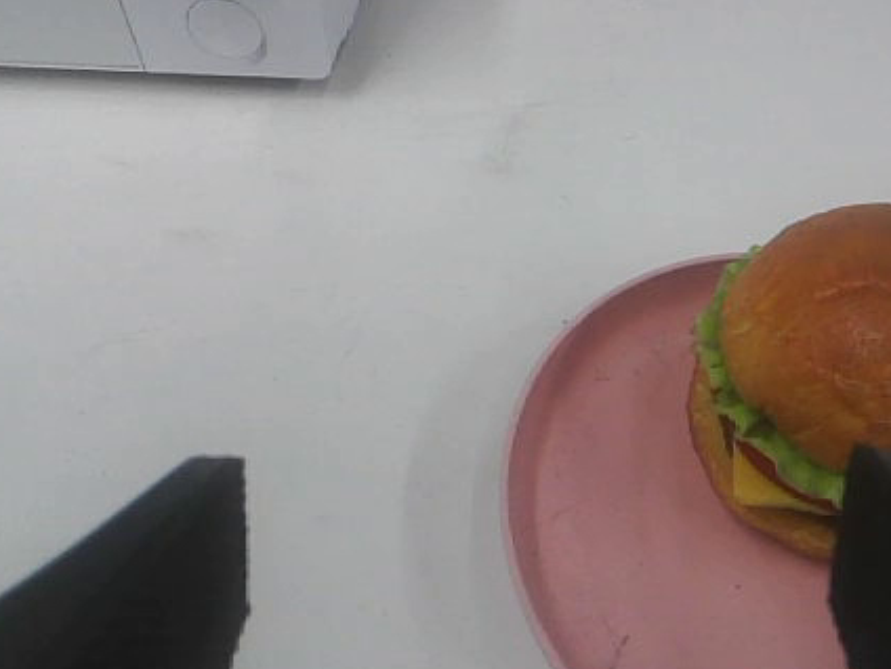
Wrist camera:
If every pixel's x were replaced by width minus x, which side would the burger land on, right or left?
left
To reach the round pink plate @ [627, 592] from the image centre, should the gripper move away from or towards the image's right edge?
towards
